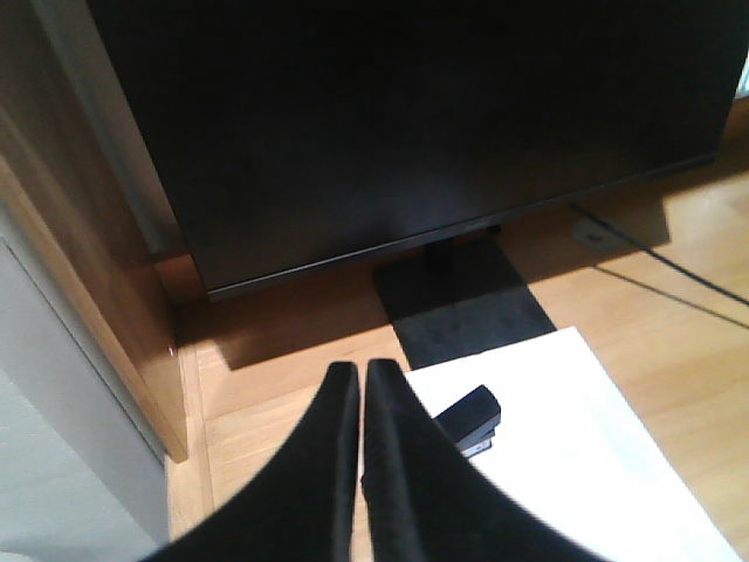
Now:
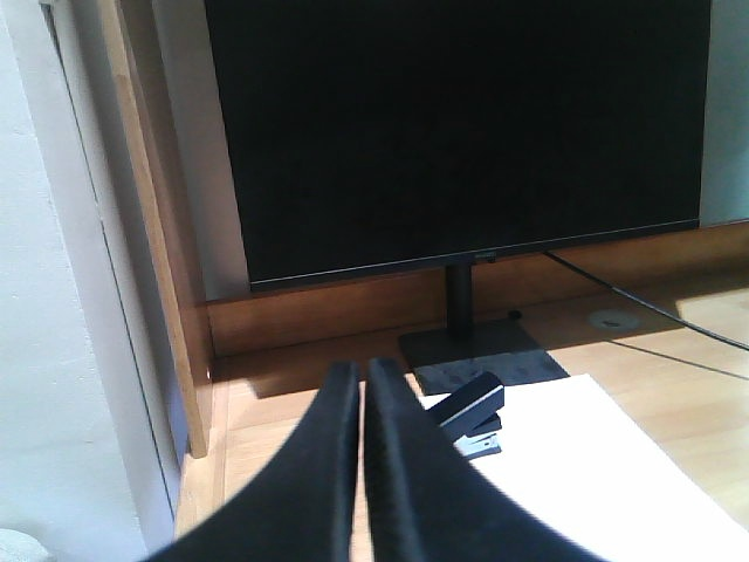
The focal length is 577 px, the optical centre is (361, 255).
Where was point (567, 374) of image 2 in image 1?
[552, 325]
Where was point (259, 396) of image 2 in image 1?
[231, 366]
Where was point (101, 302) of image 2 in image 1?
[31, 346]
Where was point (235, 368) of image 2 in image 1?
[199, 325]
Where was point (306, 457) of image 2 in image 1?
on the gripper
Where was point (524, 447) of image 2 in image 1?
[515, 434]
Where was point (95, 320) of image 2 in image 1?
[31, 378]
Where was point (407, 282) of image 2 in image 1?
hidden
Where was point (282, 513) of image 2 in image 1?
on the gripper
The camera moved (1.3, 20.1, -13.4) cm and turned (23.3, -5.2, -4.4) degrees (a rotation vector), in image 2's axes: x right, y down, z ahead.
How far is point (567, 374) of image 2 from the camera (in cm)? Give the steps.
Same point in image 1: (552, 325)
Lens distortion: small
Without the rotation = (552, 325) rotated by (-23.3, 5.2, 4.4) degrees = (631, 621)
Parallax in y = 621 - 374 = 247 px
Pixels from centre = 621 - 255 = 366 px
Depth = (focal length * move down - pixels from centre * move ahead) / parallax = (577 * 20.1 - 366 * (-13.4)) / 247 = (11597.7 - (-4904.4)) / 247 = 16502.1 / 247 = 66.8 cm
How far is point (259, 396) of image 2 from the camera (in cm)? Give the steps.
Same point in image 1: (231, 366)
Lens distortion: small
Without the rotation = (231, 366) rotated by (-23.3, 5.2, 4.4) degrees = (248, 631)
Parallax in y = 631 - 396 = 235 px
Pixels from centre = 631 - 255 = 376 px
Depth = (focal length * move down - pixels from centre * move ahead) / parallax = (577 * 20.1 - 376 * (-13.4)) / 235 = (11597.7 - (-5038.4)) / 235 = 16636.1 / 235 = 70.8 cm
